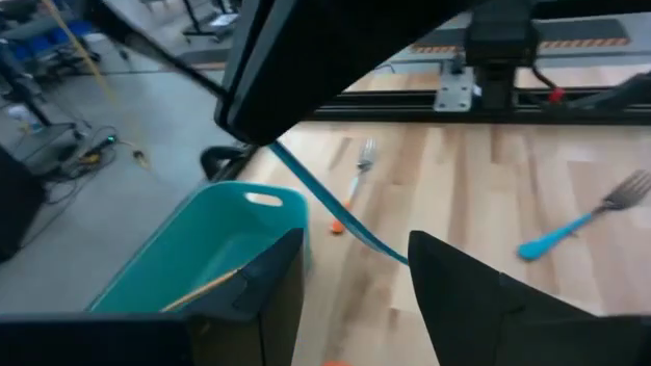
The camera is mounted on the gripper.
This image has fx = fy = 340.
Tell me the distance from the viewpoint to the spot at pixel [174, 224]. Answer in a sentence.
I'd estimate 36.2 cm.

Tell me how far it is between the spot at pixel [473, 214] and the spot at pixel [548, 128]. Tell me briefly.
Best guess: 20.3 cm.

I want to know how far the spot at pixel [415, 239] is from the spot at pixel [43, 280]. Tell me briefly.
Looks like 228.9 cm.

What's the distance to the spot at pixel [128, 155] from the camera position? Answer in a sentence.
It's 263.6 cm away.

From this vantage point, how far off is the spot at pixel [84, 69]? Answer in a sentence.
The spot at pixel [84, 69] sits about 464.0 cm away.

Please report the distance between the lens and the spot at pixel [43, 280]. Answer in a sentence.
I'd estimate 175.1 cm.

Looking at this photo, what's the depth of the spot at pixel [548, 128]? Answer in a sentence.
It's roughly 47.0 cm from the lens.

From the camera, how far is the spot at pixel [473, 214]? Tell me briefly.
Close to 38.4 cm.

